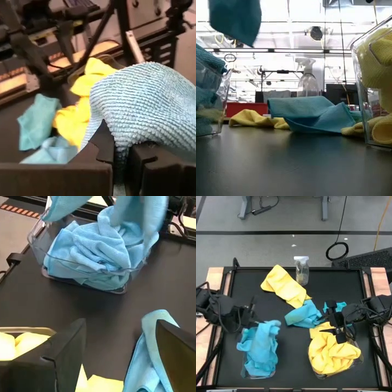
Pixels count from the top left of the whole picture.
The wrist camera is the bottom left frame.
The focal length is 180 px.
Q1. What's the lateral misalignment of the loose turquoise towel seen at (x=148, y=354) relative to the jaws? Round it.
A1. Right 3 in

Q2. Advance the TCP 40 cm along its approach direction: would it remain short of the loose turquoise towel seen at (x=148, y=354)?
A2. No

